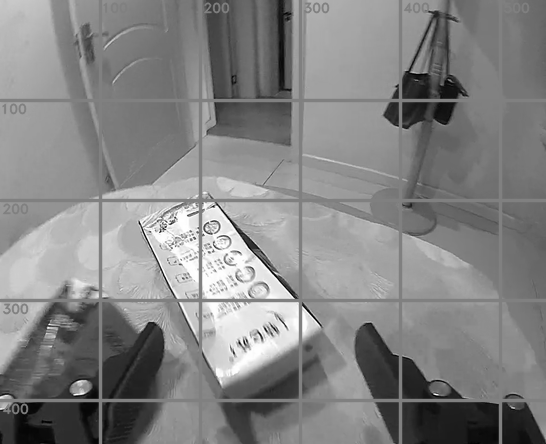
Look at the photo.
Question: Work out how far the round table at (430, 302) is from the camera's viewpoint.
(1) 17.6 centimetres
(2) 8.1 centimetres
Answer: 1

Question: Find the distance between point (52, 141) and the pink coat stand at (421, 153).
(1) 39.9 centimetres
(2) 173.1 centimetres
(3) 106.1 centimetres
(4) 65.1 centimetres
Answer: 2

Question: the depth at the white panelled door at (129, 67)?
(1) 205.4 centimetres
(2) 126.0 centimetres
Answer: 2

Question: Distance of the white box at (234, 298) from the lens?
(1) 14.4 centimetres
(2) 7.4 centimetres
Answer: 1

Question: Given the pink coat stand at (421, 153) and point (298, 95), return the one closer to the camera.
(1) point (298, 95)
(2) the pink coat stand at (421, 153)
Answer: 2

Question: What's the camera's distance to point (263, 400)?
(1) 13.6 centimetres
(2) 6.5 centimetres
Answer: 1

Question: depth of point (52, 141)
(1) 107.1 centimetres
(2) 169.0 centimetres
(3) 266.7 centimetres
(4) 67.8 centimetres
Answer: 1

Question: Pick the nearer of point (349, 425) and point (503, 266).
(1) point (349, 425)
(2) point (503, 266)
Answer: 1

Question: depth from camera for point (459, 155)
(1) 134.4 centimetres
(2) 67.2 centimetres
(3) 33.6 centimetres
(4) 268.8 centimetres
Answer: 1

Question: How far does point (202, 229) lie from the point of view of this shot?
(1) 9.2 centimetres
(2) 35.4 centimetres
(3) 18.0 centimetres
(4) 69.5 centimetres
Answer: 3

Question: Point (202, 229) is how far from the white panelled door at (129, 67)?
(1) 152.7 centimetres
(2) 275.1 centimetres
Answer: 1

